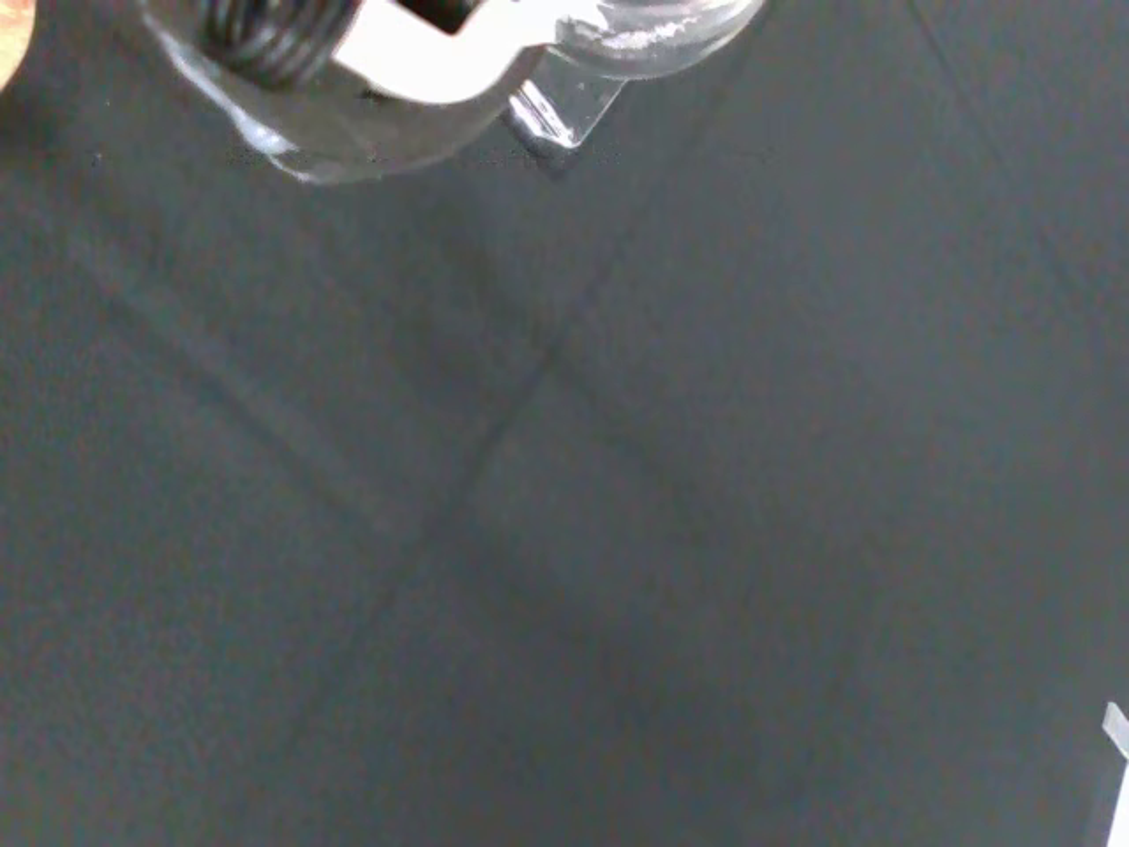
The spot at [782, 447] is 0 millimeters above the work surface.
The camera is 308 millimeters above the work surface.
